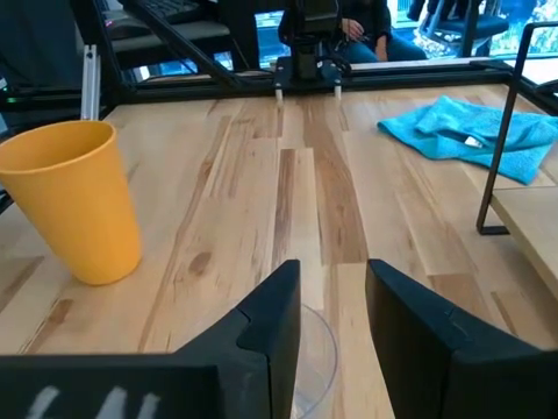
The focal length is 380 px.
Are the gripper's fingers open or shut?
The gripper's fingers are open.

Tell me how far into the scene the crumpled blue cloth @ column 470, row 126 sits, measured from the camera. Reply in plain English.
Looks like 50.4 cm.

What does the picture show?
A dark two-fingered gripper is over a wooden tabletop with a yellow cup, a clear round object and a crumpled blue cloth on it.

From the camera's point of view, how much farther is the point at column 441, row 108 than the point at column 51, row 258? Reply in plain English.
18.4 cm more distance.

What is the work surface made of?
It is made of light wood with some darker brown strips.

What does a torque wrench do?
It tightens a bolt or nut to a set torque.

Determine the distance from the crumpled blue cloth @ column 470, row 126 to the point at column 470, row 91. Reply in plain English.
Roughly 20.0 cm in a straight line.

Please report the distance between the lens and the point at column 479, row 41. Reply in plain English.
317.5 cm, roughly.

